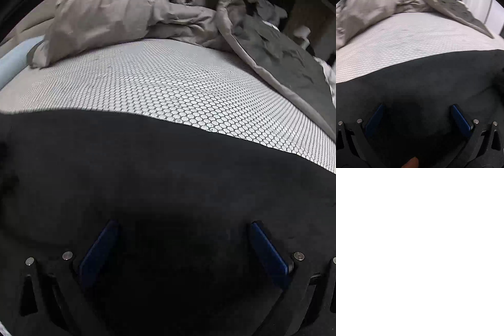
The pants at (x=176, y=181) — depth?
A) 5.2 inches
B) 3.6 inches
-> A) 5.2 inches
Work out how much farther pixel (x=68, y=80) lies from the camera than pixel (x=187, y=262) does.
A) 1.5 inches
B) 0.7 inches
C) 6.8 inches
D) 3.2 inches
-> C) 6.8 inches
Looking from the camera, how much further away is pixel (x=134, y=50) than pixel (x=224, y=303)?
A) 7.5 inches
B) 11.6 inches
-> B) 11.6 inches
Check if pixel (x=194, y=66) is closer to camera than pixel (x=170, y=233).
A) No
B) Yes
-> A) No
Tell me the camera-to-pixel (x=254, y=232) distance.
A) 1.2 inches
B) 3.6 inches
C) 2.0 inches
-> B) 3.6 inches
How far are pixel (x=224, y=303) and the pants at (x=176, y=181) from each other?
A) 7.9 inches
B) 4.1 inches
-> B) 4.1 inches
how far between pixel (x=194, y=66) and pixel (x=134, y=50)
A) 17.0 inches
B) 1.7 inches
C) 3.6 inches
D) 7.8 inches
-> D) 7.8 inches
